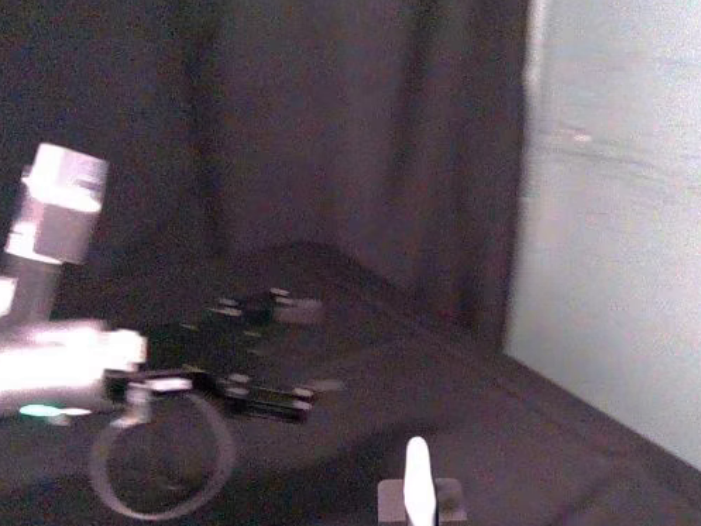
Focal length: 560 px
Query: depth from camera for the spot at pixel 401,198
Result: About 0.880 meters from the camera.
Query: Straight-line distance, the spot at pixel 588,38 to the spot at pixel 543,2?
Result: Around 0.091 meters.
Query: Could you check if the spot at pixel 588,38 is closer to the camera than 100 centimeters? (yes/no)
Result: yes
